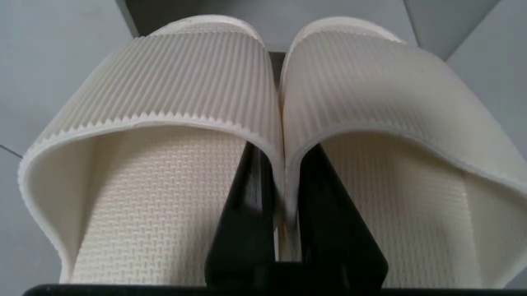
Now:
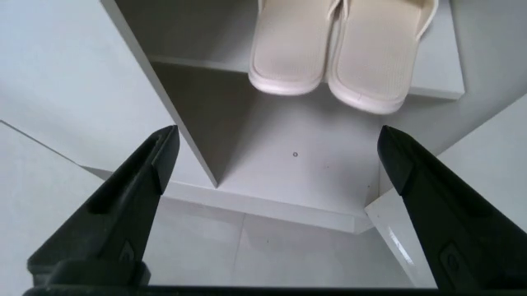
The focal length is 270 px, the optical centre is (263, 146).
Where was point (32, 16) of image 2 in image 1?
out of view
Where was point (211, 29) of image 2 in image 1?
[185, 11]
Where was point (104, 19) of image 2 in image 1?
out of view
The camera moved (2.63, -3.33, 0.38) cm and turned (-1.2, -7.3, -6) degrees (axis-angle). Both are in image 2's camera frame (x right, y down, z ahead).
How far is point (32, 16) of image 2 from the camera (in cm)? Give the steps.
In image 1: out of view, so can't triangulate
Estimated depth ≈ 18.6 cm
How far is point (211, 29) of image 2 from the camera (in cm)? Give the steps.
In image 1: (185, 11)
Lens distortion: small
Corrected for the turn = (185, 11) rotated by (1.2, 7.3, 6) degrees = (235, 2)
Disparity in y = 2 − 29 = -27 px
Pixels from centre = 2 − 146 = -144 px
Depth = (focal length × move down − pixels from centre × move ahead) ÷ disparity = (270 × (-3.33) − (-144) × 0.38) ÷ (-27) = (-899.1 − (-54.72)) ÷ (-27) = -844.38 ÷ (-27) = 31.3 cm
